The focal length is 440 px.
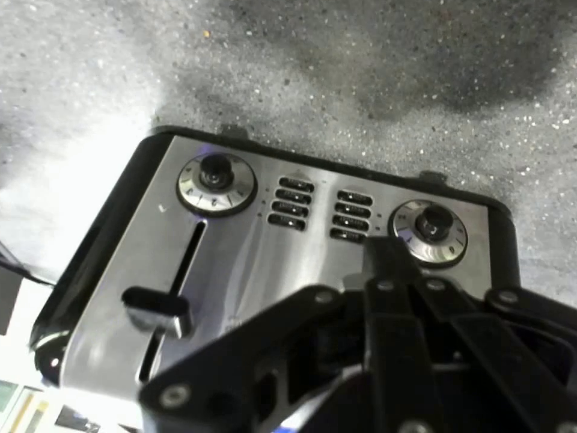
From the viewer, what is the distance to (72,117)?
0.33m

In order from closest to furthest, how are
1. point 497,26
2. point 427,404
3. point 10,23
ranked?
1. point 427,404
2. point 497,26
3. point 10,23

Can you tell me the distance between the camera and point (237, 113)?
294 millimetres

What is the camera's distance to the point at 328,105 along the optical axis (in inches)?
10.80

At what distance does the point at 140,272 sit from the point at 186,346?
0.05m

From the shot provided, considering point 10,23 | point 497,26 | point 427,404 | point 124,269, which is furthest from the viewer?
point 10,23

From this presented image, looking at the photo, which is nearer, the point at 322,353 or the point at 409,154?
the point at 322,353

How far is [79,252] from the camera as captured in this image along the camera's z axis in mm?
252

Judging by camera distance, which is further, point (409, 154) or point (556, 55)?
point (409, 154)

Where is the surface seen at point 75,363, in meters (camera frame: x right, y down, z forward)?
(-0.101, 0.070, 0.212)

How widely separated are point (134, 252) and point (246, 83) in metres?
0.12

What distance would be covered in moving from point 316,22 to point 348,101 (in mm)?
54

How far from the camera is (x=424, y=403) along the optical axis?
0.07 m

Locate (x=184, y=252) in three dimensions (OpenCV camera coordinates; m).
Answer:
(-0.058, 0.020, 0.251)

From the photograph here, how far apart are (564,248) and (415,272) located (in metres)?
0.27

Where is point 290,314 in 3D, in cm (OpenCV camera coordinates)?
(0.1, 2.5, 11.2)

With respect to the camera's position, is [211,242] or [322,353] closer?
[322,353]

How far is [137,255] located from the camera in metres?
0.25

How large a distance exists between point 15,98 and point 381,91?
26.1cm

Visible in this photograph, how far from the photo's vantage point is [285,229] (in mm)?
273

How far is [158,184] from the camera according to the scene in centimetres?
27.6

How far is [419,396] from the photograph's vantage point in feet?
0.25

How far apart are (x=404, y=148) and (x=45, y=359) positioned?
0.777 feet
